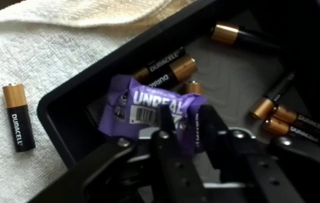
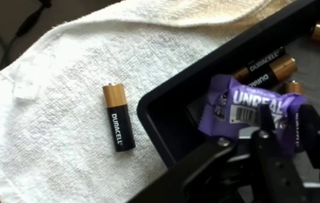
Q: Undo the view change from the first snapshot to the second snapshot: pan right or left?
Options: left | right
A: right
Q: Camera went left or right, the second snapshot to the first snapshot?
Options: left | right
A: right
